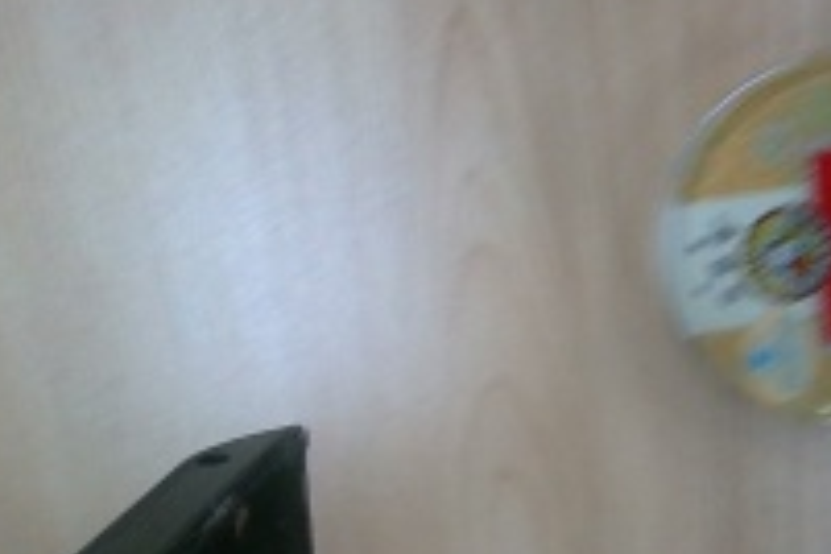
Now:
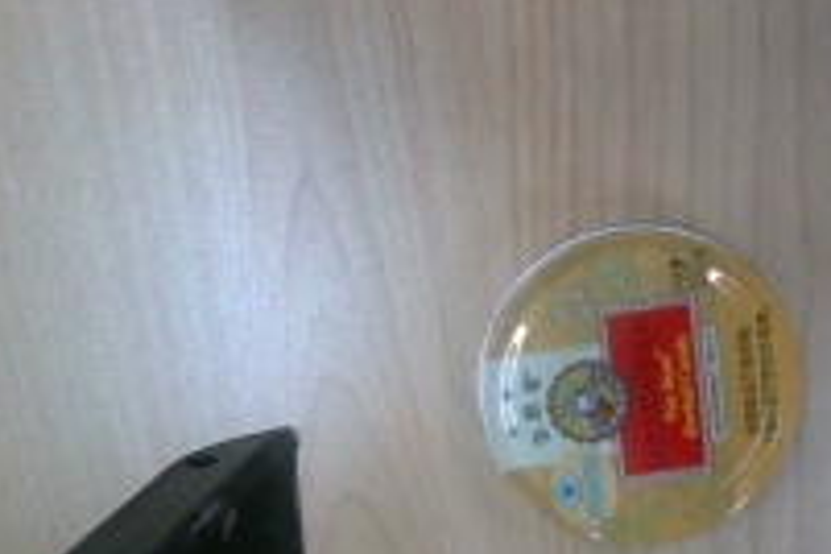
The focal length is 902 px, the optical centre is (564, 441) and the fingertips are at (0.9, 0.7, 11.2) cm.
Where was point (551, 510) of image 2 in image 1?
[738, 383]
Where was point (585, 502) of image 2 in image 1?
[778, 372]
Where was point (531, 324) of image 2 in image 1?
[724, 165]
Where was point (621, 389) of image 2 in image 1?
[827, 238]
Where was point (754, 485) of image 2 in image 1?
out of view
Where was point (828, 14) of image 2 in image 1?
out of view
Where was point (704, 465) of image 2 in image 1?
out of view
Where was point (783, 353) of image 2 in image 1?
out of view
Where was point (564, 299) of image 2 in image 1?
[762, 136]
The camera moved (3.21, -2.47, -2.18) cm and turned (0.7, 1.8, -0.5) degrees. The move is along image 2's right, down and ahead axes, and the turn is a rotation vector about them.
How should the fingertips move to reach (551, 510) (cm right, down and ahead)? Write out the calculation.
In image 1: (738, 383)
Lens distortion: small
Corrected for the turn = (738, 383) rotated by (-0.7, -1.8, 0.5) degrees = (709, 396)
Shift in x = 709 − 551 = 158 px
Pixels from centre = 709 − 564 = 145 px
Depth = (focal length × move right − pixels from centre × move ahead) ÷ shift = (902 × 3.21 − 145 × (-2.18)) ÷ 158 = (2895.42 − (-316.1)) ÷ 158 = 3211.52 ÷ 158 = 20.3 cm
Right of the camera = (x − centre x) × depth ÷ focal length = (551 − 564) × 20.3 ÷ 902 = -0.3 cm
Down from the camera = (y − centre y) × depth ÷ focal length = (510 − 441) × 20.3 ÷ 902 = 1.6 cm
From the fingertips = (right, down, depth) − fingertips = (-0.3, 1.6, 20.3) − (0.9, 0.7, 11.2) = (-1.2, 0.9, 9.1) cm
Would the fingertips close on that exact spot? no
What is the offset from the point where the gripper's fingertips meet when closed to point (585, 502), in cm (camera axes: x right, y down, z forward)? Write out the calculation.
In image 1: (778, 372)
Lens distortion: small
Corrected for the turn = (778, 372) rotated by (-0.7, -1.8, 0.5) degrees = (749, 385)
Shift in x = 749 − 585 = 164 px
Pixels from centre = 749 − 564 = 185 px
Depth = (focal length × move right − pixels from centre × move ahead) ÷ shift = (902 × 3.21 − 185 × (-2.18)) ÷ 164 = (2895.42 − (-403.3)) ÷ 164 = 3298.72 ÷ 164 = 20.1 cm
Right of the camera = (x − centre x) × depth ÷ focal length = (585 − 564) × 20.1 ÷ 902 = 0.5 cm
Down from the camera = (y − centre y) × depth ÷ focal length = (502 − 441) × 20.1 ÷ 902 = 1.4 cm
From the fingertips = (right, down, depth) − fingertips = (0.5, 1.4, 20.1) − (0.9, 0.7, 11.2) = (-0.4, 0.7, 8.9) cm
Would the fingertips close on that exact spot? no
